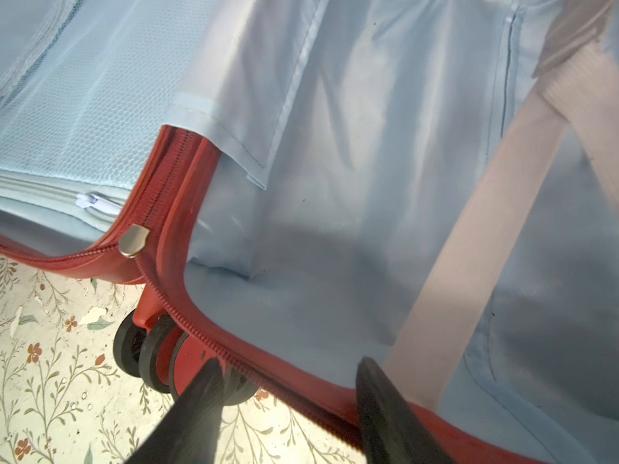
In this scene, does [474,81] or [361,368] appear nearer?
[361,368]

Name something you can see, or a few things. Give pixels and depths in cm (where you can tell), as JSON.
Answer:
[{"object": "zipper track", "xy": [178, 308]}, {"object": "small metal slider", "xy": [134, 240], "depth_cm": 10.7}]

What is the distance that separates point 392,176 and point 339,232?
0.068 m

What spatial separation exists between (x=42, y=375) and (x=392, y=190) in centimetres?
38.7

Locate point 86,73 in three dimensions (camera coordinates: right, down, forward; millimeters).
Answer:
(-164, -109, 176)

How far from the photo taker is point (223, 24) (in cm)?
12.0

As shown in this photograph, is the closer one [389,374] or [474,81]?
[389,374]

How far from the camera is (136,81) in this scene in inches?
6.17

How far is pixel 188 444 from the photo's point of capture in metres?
0.065

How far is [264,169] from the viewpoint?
0.139m

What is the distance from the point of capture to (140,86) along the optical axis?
6.07 inches

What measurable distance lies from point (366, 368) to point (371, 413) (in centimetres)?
1.3

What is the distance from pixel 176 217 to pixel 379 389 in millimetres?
101

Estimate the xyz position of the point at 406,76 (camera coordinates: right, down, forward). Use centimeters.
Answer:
(9.1, -13.9, 25.4)

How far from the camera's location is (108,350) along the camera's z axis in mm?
243

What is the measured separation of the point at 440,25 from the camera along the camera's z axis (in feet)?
0.826

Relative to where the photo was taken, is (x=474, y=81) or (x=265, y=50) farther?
(x=474, y=81)

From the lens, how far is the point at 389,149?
0.248 meters
